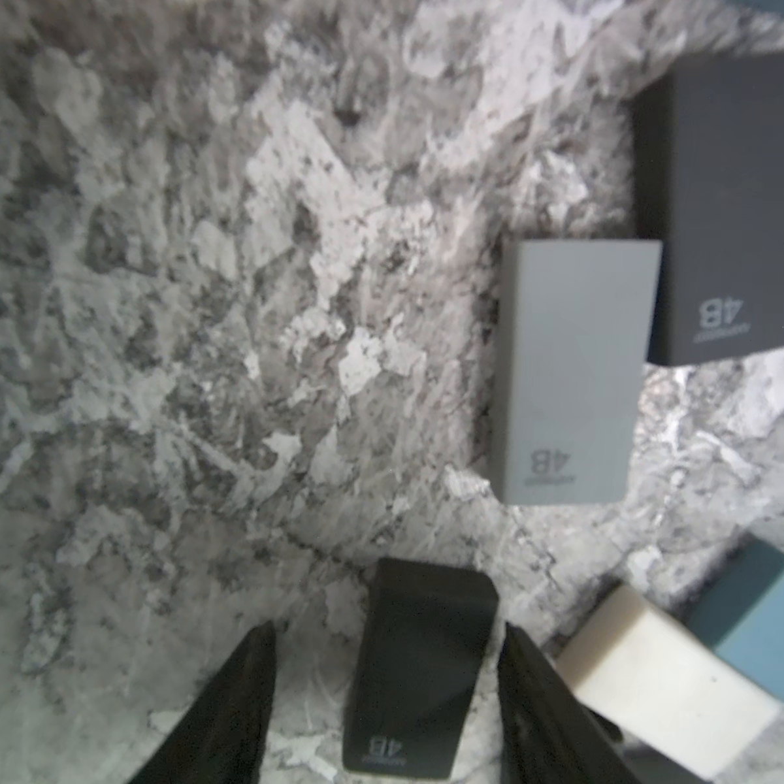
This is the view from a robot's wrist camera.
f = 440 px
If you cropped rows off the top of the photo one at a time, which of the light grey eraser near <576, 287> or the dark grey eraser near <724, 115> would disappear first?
The dark grey eraser
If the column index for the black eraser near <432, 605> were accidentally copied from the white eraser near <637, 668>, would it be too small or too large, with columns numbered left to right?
Too large
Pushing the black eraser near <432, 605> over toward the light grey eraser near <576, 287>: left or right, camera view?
Right
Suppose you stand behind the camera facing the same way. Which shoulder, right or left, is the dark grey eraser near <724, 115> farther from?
Left
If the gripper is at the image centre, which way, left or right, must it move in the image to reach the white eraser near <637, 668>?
Right
